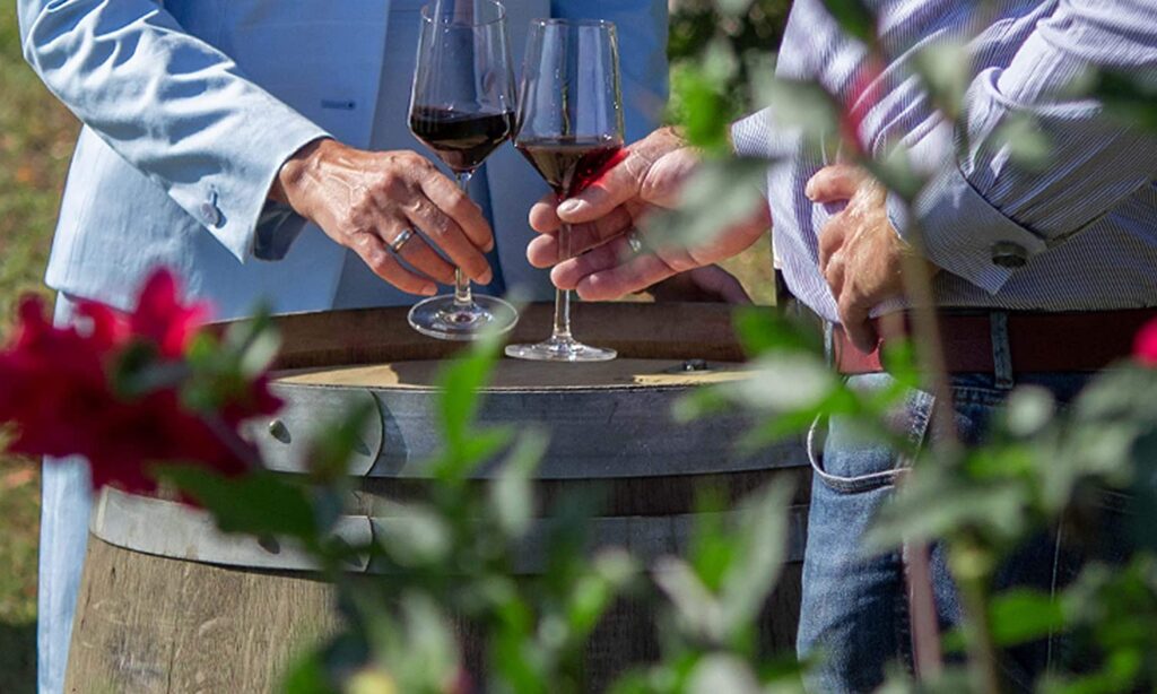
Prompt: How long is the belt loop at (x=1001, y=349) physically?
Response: 0.05 m.

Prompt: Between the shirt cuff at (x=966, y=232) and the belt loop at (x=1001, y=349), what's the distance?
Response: 0.10 m.

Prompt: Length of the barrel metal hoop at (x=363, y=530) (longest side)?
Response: 0.55 m.

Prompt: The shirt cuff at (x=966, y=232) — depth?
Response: 1.78 m.

